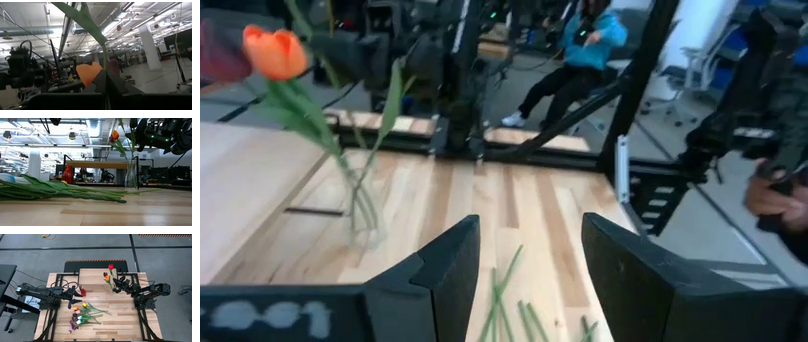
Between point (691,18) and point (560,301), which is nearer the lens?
Point (560,301)
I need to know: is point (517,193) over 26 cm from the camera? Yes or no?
Yes
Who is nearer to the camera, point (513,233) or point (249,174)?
Point (249,174)
